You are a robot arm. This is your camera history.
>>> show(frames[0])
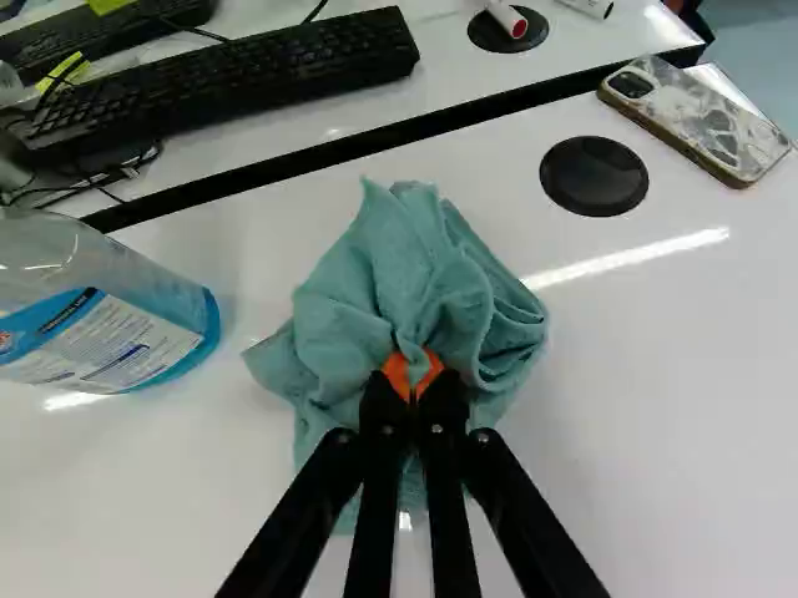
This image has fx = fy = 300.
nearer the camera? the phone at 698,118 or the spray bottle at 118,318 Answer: the spray bottle
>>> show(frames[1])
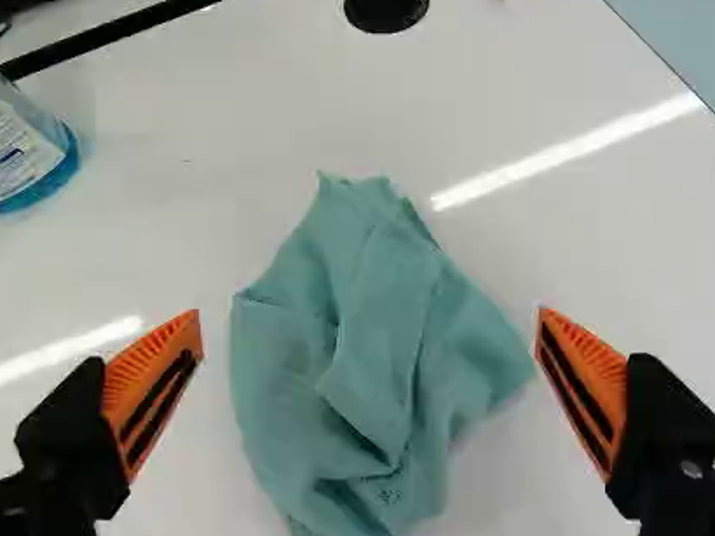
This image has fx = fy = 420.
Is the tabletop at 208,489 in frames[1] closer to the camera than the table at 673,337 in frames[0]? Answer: no
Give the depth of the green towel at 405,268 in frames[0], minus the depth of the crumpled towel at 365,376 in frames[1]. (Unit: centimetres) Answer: -8.5 cm
